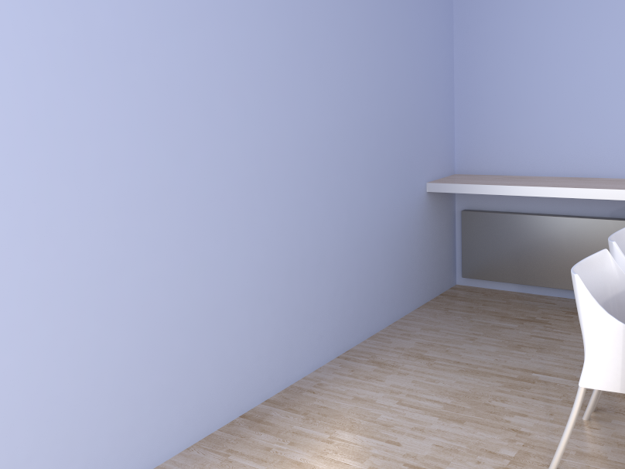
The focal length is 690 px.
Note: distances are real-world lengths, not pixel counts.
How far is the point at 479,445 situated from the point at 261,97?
1.83 m

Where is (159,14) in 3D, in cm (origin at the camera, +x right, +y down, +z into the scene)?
(-59, -85, 270)

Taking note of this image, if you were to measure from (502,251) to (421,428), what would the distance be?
83.8 inches

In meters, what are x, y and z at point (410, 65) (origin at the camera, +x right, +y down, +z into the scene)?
(0.62, -1.07, 4.34)

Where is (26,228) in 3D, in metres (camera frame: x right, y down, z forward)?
(-0.95, -0.02, 2.31)

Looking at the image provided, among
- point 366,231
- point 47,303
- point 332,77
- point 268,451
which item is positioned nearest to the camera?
point 47,303

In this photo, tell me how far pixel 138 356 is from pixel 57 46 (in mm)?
1191

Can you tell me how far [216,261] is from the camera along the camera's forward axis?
3052mm

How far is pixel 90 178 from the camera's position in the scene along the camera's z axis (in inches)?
98.5

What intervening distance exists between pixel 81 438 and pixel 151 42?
1.51 metres

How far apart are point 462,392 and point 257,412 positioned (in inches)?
39.6

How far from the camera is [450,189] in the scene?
455 cm

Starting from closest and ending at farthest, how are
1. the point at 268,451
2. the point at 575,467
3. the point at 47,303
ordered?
the point at 47,303 < the point at 575,467 < the point at 268,451

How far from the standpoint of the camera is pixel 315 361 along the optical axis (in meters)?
3.74

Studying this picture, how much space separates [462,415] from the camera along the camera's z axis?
3116 millimetres

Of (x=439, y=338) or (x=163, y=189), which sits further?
(x=439, y=338)

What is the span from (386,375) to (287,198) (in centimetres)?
108

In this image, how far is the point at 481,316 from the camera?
4.44 m

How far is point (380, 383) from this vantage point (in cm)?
351

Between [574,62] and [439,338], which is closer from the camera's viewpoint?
[439,338]

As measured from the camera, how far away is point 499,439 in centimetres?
288

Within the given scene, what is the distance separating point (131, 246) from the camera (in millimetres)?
2668

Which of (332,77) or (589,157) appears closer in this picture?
(332,77)
